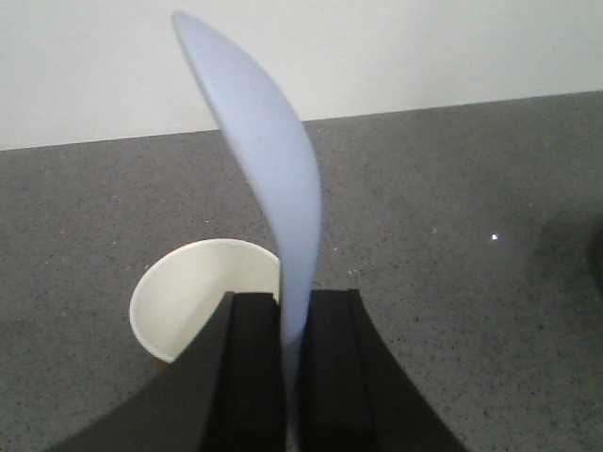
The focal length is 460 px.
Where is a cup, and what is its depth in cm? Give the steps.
Location: (179, 292)
Edge pixels: (132, 329), (267, 251)
Size in the image = sqrt((267 - 132)**2 + (329 - 251)**2) = 156 px
Actual size ~ 8.7 cm
Depth = focal length * actual size / size in the image = 460 * 8.7 / 156 = 25.7 cm
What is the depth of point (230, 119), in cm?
8.6
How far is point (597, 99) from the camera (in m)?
0.72
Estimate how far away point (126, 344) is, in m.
0.38
